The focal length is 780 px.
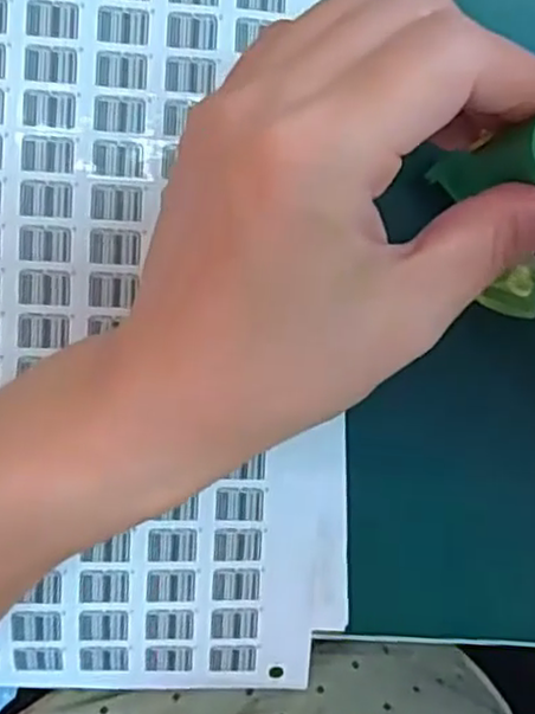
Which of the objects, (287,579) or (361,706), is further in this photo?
(361,706)

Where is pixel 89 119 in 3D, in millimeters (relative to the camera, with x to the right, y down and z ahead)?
(-52, -70, 228)

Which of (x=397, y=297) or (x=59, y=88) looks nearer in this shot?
(x=397, y=297)

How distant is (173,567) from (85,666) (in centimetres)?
4.3

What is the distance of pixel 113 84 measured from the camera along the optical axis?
22.7 cm

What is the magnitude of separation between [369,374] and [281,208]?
5.0 cm

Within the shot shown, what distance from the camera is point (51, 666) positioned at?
0.261m

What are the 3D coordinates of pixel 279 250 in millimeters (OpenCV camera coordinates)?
(2, -21, 150)

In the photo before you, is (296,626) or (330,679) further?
(330,679)

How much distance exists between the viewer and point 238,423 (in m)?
0.173

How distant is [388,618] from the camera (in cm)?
26.3

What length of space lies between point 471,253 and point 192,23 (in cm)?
11.6

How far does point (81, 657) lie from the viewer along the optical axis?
0.260 m

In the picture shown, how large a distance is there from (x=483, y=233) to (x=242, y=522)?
0.126m

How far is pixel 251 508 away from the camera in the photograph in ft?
0.821

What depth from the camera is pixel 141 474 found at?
0.590 feet

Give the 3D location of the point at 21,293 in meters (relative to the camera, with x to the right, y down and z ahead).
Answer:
(-0.072, -0.019, 0.235)

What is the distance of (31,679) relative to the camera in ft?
0.859

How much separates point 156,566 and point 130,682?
0.135ft

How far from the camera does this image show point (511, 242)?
174 mm

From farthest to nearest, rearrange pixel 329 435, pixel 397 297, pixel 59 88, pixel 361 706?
pixel 361 706 > pixel 329 435 > pixel 59 88 > pixel 397 297

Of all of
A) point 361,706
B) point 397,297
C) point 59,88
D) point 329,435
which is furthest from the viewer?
point 361,706

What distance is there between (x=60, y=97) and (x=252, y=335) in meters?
0.114
